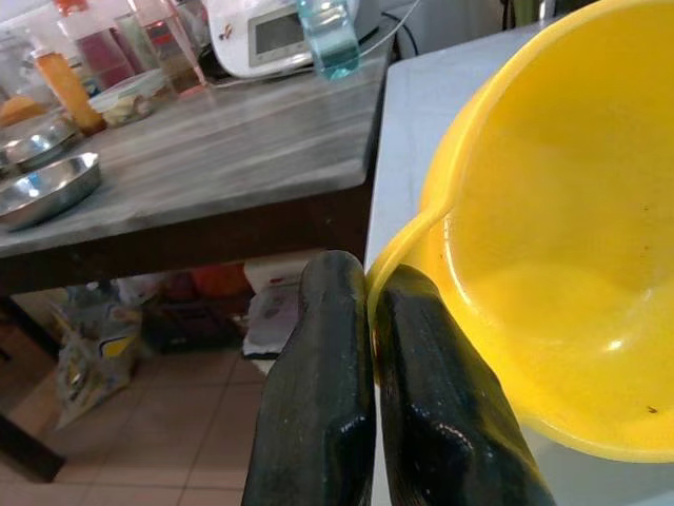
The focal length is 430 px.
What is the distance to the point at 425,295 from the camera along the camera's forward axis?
7.9 centimetres

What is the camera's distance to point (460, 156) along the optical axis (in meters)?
0.088

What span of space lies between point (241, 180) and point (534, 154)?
1.012 feet

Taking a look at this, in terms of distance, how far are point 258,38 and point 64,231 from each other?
0.448 meters

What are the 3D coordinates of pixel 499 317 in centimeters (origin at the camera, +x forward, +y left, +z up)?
(14.8, -5.5, -2.3)

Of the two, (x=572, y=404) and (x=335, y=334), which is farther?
(x=572, y=404)

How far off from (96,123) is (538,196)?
3.055ft

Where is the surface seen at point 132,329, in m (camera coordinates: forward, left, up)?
(1.197, 0.589, -0.219)

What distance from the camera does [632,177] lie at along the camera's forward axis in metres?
0.144

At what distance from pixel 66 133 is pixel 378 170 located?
2.367ft

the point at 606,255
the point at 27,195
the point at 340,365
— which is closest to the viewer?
the point at 340,365

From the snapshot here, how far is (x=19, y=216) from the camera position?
0.464 meters

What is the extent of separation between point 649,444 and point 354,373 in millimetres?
110

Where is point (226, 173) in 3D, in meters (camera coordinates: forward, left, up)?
(0.431, 0.116, 0.079)

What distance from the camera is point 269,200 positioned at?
1.243 feet

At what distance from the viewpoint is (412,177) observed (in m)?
0.305

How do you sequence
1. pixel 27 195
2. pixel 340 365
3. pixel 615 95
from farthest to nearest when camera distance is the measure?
pixel 27 195 > pixel 615 95 > pixel 340 365

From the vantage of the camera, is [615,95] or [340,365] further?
[615,95]

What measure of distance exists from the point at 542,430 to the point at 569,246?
6.6cm

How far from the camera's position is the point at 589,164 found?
0.143 metres

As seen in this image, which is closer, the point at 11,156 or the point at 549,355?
the point at 549,355

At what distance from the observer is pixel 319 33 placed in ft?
1.889

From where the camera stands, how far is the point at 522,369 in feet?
0.468
